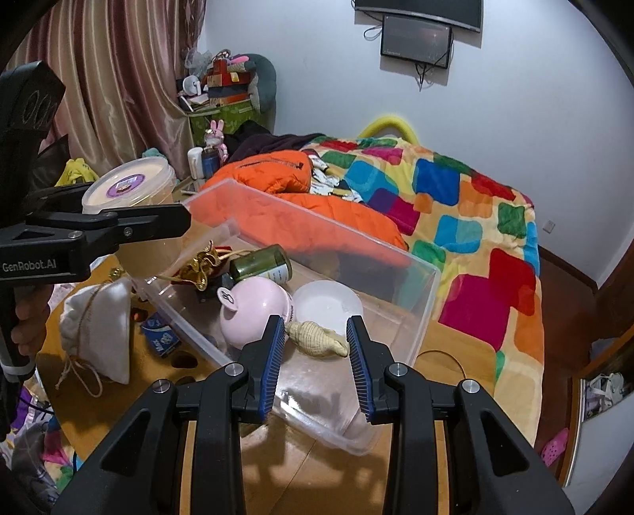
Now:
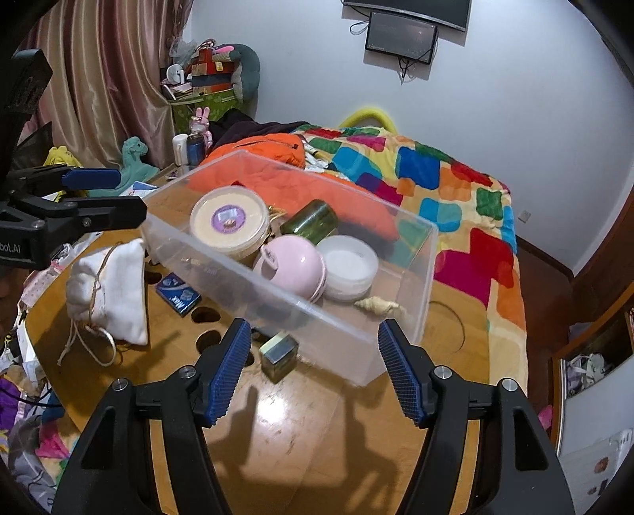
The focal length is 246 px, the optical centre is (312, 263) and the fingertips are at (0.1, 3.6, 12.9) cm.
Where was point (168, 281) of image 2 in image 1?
[152, 322]
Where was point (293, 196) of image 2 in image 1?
[285, 225]
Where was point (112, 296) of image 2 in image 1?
[96, 335]
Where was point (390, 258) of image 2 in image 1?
[400, 292]
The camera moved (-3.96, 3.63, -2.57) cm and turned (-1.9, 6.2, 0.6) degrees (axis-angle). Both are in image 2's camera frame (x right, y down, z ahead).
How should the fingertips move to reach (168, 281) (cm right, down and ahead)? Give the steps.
In image 1: (152, 322)
Lens distortion: too large to triangulate
Depth ≈ 21.4 cm
Right of the camera ≈ -14.3 cm
Down from the camera ≈ 1.9 cm
From the fingertips = (right, down, depth) - fingertips = (-14.3, 1.9, 21.4) - (0.1, 3.6, 12.9) = (-14.4, -1.7, 8.5) cm
Between the fingers? no
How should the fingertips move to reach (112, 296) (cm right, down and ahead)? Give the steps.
In image 1: (96, 335)
Lens distortion: too large to triangulate
Depth ≈ 15.1 cm
Right of the camera ≈ -16.5 cm
Down from the camera ≈ 2.8 cm
From the fingertips = (right, down, depth) - fingertips = (-16.5, 2.8, 15.1) - (0.1, 3.6, 12.9) = (-16.6, -0.8, 2.2) cm
Between the fingers? no
